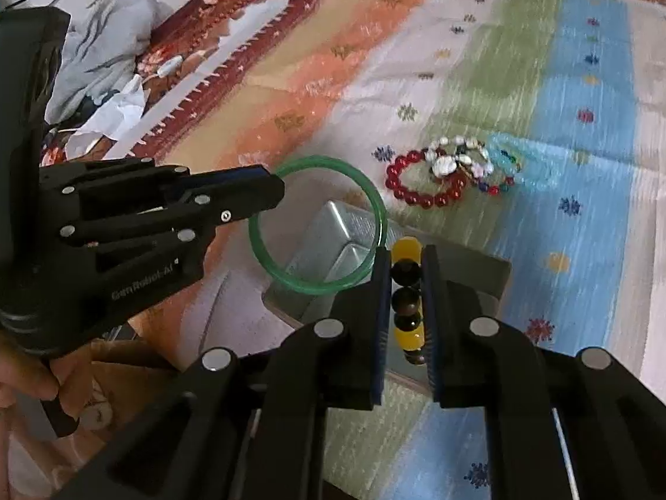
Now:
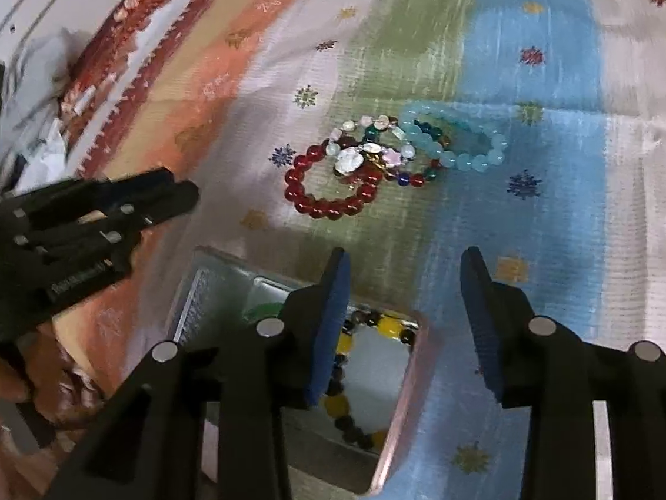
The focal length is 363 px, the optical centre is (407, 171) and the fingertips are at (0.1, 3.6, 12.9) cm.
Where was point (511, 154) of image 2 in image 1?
[564, 183]
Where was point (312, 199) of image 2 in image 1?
[407, 190]
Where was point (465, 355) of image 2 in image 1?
[521, 315]
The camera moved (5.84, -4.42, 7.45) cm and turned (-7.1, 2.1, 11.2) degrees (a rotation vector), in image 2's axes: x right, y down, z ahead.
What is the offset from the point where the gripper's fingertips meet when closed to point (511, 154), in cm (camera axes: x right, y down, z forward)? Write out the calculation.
Match in image 1: (564, 183)
Lens distortion: small
With the camera's turn undone = (564, 183) rotated by (7.1, -2.1, -11.2) degrees = (545, 109)
Shift in y = 109 - 154 = -45 px
Pixels from centre = 109 - 171 = -62 px
Depth = (focal length * move down - pixels from centre * move ahead) / shift = (363 * (-4.42) - (-62) * 7.45) / (-45) = (-1604.46 - (-461.9)) / (-45) = -1142.56 / (-45) = 25.4 cm
Right of the camera ~ 7.5 cm
Down from the camera ~ -1.2 cm
Offset = (right, down, depth) - fingertips = (7.5, -1.2, 25.4) - (0.1, 3.6, 12.9) = (7.4, -4.8, 12.5) cm
Between the fingers? no
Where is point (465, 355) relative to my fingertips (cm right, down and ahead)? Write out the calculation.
Match in image 1: (521, 315)
Lens distortion: large, but it mostly cancels out here
With the camera's turn undone = (521, 315) rotated by (7.1, -2.1, -11.2) degrees = (523, 242)
Shift in y = 242 - 355 = -113 px
Pixels from centre = 242 - 171 = 71 px
Depth = (focal length * move down - pixels from centre * move ahead) / shift = (363 * (-4.42) - 71 * 7.45) / (-113) = (-1604.46 - 528.95) / (-113) = -2133.41 / (-113) = 18.9 cm
Right of the camera ~ 3.4 cm
Down from the camera ~ 10.7 cm
Offset = (right, down, depth) - fingertips = (3.4, 10.7, 18.9) - (0.1, 3.6, 12.9) = (3.3, 7.1, 6.0) cm
Between the fingers? no
